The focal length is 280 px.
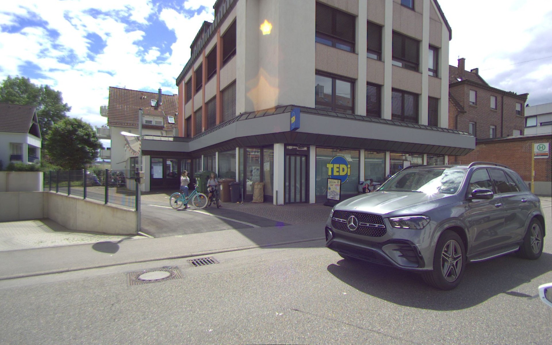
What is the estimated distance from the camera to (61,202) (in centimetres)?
1296

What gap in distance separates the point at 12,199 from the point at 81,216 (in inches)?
303

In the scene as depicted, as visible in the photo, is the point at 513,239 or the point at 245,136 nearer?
the point at 513,239

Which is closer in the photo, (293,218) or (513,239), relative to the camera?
(513,239)

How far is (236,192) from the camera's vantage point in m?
13.1

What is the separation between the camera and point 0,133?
38.9 meters

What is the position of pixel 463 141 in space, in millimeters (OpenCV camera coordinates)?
(11251, -1958, 17185)

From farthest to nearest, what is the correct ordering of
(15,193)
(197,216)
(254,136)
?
(15,193)
(254,136)
(197,216)

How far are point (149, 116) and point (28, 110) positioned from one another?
2201 centimetres

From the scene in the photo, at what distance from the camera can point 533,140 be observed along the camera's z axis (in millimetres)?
21167

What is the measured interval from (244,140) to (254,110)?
1.40m

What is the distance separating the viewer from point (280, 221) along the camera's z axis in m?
8.75

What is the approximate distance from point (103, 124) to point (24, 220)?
2852 cm

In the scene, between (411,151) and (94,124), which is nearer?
(411,151)

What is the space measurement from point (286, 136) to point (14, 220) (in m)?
14.1

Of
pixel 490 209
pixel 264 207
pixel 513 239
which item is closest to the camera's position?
pixel 490 209

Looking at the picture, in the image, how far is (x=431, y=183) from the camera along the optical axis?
21.8 feet

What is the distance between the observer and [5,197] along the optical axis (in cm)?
1465

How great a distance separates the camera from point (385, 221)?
4505 millimetres

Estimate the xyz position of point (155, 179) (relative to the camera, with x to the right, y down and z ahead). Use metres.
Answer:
(-9.03, 0.37, 20.89)

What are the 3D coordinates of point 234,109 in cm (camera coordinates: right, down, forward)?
(-220, -312, 1417)

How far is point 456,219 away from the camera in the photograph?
4.05 metres

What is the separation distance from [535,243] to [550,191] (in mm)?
20762
